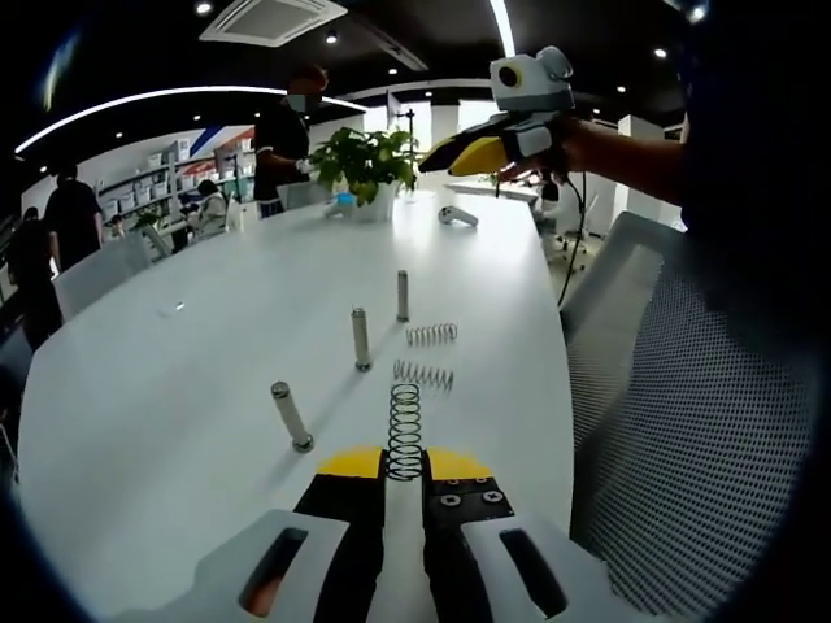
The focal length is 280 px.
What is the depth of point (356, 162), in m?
0.71
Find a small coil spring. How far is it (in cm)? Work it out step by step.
Pixel: (408, 373)
Opposite edges: (394, 369), (452, 381)
Size in pixels = √((452 − 394)² + (381 − 369)²) = 59 px
True size ≈ 5.4 cm
Depth = focal length × true size ÷ size in pixels = 280 × 5.4 ÷ 59 = 25.6 cm
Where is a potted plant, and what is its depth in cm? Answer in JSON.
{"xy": [373, 161], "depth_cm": 71.2}
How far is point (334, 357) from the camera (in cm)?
26.6
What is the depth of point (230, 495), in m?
0.13
